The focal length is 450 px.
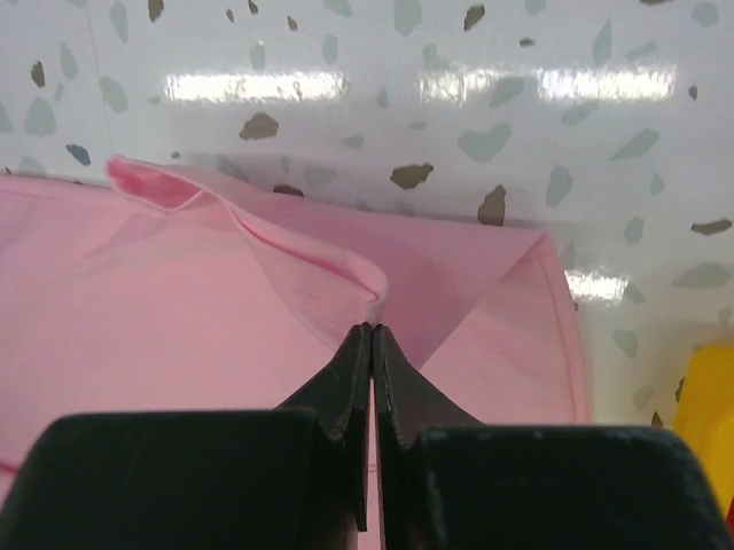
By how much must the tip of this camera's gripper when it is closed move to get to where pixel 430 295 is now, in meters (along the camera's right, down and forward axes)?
(0.025, -0.012, 0.047)

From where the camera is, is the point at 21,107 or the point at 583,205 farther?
the point at 21,107

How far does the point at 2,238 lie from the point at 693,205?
0.370 metres

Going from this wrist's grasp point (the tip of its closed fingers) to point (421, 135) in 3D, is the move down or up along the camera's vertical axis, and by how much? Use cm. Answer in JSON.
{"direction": "up", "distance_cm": 8.2}

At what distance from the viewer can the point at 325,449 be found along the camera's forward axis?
0.042 m

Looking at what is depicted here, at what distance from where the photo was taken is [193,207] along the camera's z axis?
0.231 m

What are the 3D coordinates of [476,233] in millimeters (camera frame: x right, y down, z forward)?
(45, -22, 200)

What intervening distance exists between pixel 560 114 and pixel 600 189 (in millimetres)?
36

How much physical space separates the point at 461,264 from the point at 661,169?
88mm

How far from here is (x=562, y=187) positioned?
0.627ft

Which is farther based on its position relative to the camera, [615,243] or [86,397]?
[86,397]

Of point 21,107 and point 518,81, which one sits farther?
point 21,107

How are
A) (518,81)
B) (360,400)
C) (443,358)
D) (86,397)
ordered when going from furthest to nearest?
(86,397)
(443,358)
(518,81)
(360,400)

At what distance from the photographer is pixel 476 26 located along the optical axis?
17.8 cm

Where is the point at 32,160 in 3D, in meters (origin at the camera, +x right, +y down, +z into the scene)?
(-0.196, -0.069, 0.254)

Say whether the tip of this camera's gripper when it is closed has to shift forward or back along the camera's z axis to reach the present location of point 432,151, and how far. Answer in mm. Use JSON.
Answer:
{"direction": "forward", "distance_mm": 50}

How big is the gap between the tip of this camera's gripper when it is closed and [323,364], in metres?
0.106

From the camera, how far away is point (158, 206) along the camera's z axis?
23.2cm

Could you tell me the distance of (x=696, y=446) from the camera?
166 mm

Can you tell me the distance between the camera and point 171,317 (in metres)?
0.262

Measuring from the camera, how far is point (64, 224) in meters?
0.257

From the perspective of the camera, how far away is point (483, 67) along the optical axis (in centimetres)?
18.3

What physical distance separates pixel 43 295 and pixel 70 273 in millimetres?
31

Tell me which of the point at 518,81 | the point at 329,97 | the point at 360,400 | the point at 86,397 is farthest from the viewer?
the point at 86,397

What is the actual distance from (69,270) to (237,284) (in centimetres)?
11.3

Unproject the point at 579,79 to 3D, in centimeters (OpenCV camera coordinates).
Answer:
(8.0, -8.0, 17.6)

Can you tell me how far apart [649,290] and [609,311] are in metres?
0.019
